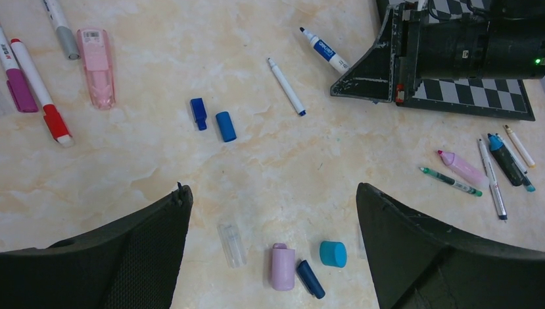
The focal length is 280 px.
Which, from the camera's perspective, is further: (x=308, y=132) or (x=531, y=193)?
(x=531, y=193)

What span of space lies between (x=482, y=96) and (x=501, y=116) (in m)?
0.05

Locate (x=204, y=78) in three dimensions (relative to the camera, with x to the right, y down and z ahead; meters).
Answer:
(-0.078, -0.088, 0.327)

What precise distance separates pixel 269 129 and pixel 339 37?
0.20 metres

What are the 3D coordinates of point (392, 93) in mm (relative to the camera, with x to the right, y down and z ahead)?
(133, -68, 312)

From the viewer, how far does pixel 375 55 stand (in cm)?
31.3

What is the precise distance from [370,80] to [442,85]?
189mm

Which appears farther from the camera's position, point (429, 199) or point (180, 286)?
point (429, 199)

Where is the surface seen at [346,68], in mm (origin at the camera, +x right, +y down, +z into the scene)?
(93, -109, 358)

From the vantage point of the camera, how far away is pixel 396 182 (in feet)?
1.26

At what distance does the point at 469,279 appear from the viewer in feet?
0.20

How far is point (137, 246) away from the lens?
8.9 cm

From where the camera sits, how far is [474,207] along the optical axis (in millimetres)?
426

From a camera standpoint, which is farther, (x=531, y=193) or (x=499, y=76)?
(x=531, y=193)

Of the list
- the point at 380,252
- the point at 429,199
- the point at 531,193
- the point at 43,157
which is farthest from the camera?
the point at 531,193

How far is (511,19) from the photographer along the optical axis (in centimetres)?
23.9

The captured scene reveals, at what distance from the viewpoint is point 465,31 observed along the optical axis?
0.26m

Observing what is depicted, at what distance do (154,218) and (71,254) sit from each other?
0.117 ft

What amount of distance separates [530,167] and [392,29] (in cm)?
43.0

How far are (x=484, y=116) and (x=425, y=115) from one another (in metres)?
0.14

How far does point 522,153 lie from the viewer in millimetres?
496

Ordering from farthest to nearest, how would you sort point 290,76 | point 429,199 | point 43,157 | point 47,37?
1. point 429,199
2. point 290,76
3. point 47,37
4. point 43,157

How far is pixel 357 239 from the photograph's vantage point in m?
0.34
